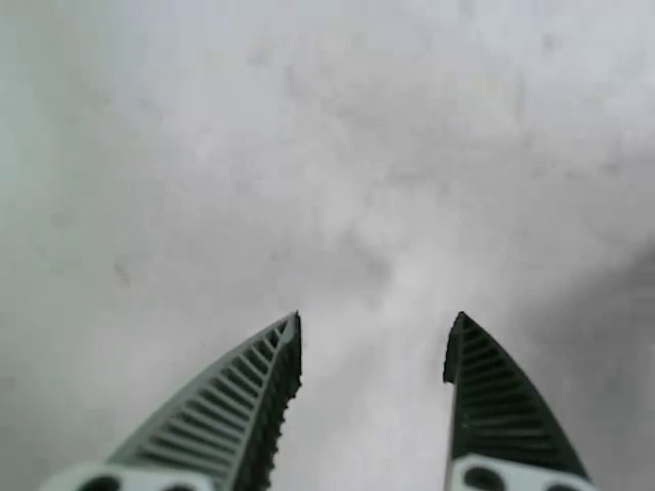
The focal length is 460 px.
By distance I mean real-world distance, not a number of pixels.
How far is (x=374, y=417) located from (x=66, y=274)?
0.11m

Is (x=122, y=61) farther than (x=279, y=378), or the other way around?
(x=122, y=61)

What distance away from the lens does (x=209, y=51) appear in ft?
0.44

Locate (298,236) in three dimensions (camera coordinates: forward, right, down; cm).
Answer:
(14.0, -0.5, -0.1)

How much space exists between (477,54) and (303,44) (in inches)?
1.92

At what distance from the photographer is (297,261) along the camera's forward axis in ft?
0.46

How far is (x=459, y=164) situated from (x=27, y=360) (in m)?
0.15

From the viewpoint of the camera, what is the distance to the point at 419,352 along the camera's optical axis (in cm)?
14.2

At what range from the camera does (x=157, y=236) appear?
142 mm

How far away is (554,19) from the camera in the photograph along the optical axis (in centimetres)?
12.8

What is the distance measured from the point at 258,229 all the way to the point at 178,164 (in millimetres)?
31

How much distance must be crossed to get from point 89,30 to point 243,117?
5.2 cm

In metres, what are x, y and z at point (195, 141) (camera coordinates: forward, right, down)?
(0.138, -0.036, -0.029)

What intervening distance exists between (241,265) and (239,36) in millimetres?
67

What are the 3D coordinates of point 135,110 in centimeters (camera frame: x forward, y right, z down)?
(13.9, -5.4, -3.8)

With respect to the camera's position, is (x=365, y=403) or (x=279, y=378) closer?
(x=279, y=378)

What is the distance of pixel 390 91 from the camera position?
13.2 cm

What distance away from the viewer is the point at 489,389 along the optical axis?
9.5cm

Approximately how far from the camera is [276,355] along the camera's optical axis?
11.0 centimetres

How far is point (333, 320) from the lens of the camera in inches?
5.60
